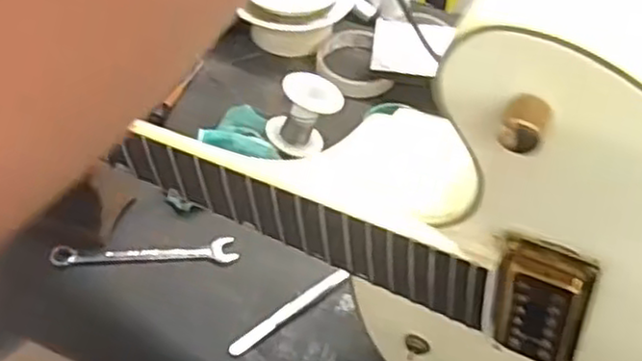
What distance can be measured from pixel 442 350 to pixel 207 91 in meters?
0.357

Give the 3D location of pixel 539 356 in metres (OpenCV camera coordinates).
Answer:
(0.113, 0.091, 0.362)

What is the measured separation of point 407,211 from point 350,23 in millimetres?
428

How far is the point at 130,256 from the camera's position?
55.2 centimetres

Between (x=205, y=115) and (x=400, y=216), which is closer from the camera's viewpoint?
(x=400, y=216)

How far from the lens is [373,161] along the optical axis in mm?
393

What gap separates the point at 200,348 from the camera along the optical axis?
50.6 centimetres

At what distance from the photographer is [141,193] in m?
0.594

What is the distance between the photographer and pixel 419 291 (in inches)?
15.00

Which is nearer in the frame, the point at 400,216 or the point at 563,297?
the point at 563,297

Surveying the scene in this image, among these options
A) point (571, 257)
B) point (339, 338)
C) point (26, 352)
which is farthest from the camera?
point (26, 352)

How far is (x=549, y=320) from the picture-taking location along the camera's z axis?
1.107 ft

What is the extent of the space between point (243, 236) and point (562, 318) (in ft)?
0.968

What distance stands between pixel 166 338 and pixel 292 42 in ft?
1.213

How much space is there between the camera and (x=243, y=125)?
0.628m

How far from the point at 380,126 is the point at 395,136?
1.3cm

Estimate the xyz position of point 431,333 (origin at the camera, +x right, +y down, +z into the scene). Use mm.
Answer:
(69, 96, 439)

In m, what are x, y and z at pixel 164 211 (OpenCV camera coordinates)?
(-0.131, 0.026, 0.585)

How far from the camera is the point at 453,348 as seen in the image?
0.437 m

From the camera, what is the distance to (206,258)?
55.5 centimetres

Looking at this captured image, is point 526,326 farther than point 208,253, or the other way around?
point 208,253

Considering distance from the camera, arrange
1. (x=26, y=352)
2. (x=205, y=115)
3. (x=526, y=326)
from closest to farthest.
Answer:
(x=526, y=326)
(x=205, y=115)
(x=26, y=352)

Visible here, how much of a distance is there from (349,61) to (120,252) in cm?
31.0
